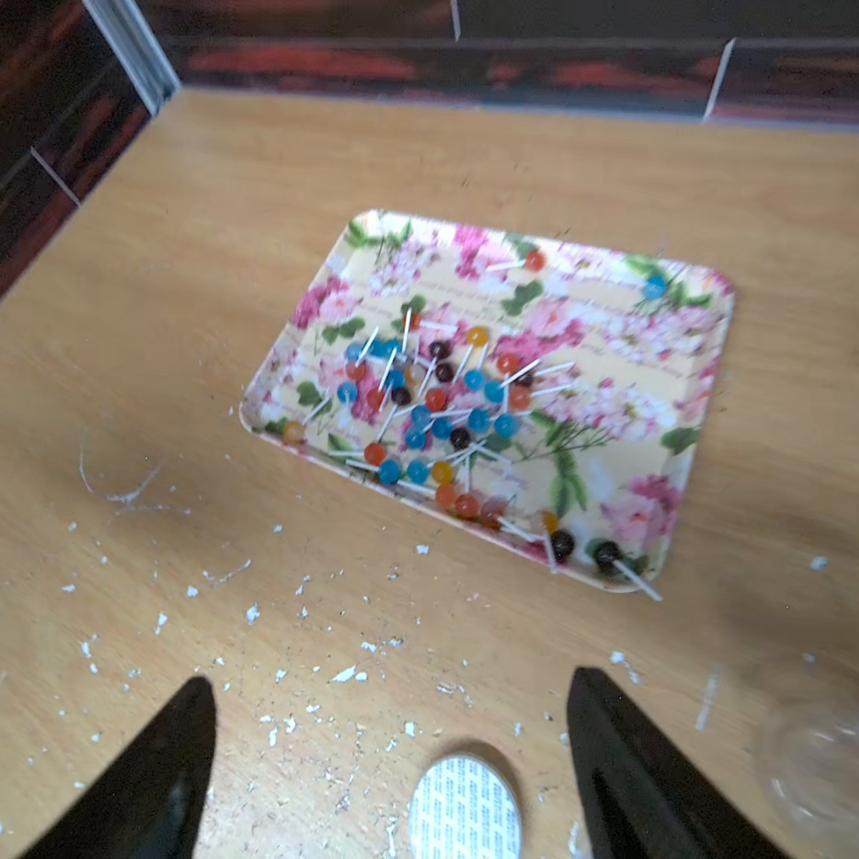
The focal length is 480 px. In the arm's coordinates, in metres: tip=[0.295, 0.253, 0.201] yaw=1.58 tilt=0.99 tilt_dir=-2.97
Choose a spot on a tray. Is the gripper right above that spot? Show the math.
Tray: at (676, 356)
Going straight down, the gripper lands at: (474, 710)
Gap right in the image ≈ 0.144 m
Gap up in the image ≈ 0.185 m
Image right, in the arm's axes = (cos(yaw), sin(yaw)) = (cos(1.58), sin(1.58)) = (-0.009, 1.000)
Image up, in the arm's axes = (-sin(yaw), cos(yaw)) = (-1.000, -0.009)
Move = gap right × image right + gap up × image up = 0.144 × (-0.009, 1.000) + 0.185 × (-1.000, -0.009) = (-0.186, 0.142) m
New position = tip + move = (0.295, 0.253) + (-0.186, 0.142) = (0.109, 0.395) m
Length of the move = √((-0.186)² + 0.142²) = 0.234 m
Lined up (within 0.02 m)? 0.234 ≥ 0.02, so no
